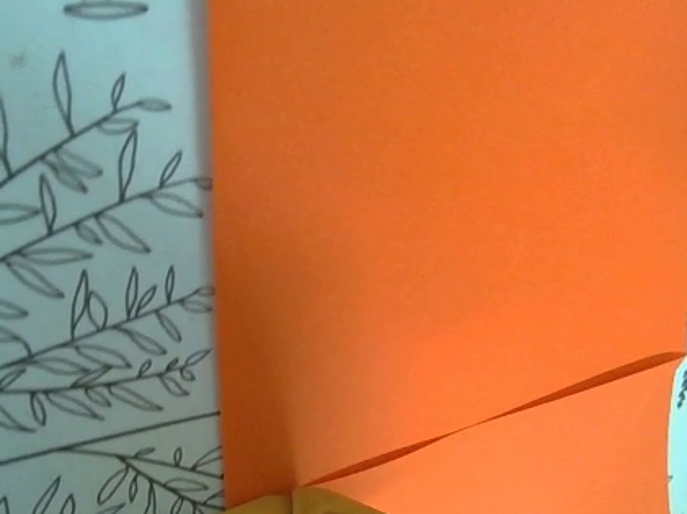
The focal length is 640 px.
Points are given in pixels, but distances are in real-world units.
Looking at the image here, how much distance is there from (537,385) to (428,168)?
49mm

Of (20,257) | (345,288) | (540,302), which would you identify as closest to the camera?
(20,257)

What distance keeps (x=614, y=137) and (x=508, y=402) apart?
46 millimetres

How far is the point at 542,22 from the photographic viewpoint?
0.297 feet

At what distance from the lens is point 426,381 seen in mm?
99

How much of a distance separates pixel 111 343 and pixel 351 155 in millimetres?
36

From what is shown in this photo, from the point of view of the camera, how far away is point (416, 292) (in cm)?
9.3

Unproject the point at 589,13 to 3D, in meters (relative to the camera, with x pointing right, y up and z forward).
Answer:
(0.034, 0.034, 0.095)

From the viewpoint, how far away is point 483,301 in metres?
0.101

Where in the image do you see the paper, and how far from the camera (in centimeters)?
[465,170], 9.1 centimeters

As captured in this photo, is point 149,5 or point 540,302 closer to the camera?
point 149,5

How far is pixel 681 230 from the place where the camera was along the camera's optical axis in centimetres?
12.2

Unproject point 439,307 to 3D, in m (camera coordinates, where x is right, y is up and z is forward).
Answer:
(0.014, -0.008, 0.096)

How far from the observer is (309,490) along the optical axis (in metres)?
0.088

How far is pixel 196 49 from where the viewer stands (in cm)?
6.6

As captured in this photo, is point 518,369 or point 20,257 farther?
point 518,369

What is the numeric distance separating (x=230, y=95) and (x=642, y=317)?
0.298 feet

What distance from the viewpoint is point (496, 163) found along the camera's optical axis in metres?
0.094
